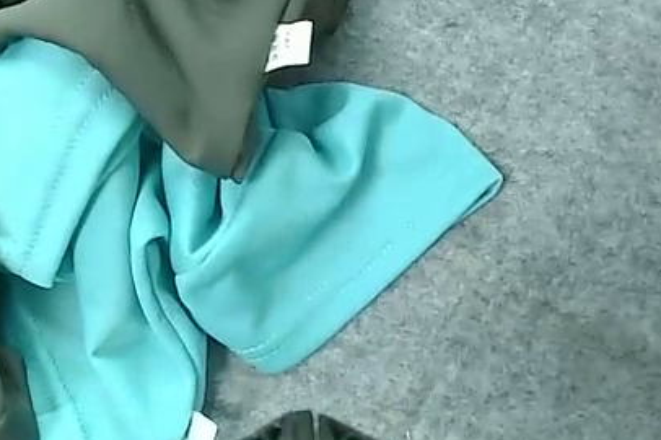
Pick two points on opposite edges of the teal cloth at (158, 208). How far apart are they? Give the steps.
True size ~ 12.9 cm
Edges: (18, 41), (290, 365)
Size in the image = sqrt((290 - 18)**2 + (365 - 41)**2) = 423 px
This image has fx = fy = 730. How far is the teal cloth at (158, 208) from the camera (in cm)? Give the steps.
Distance from the camera = focal length * true size / size in the image = 730 * 12.9 / 423 = 22.3 cm
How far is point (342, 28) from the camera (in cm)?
27.3
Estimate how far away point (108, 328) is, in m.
0.24
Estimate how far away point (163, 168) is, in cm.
22.6
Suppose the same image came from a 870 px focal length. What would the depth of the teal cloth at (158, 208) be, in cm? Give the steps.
Distance from the camera = focal length * true size / size in the image = 870 * 12.9 / 423 = 26.5 cm
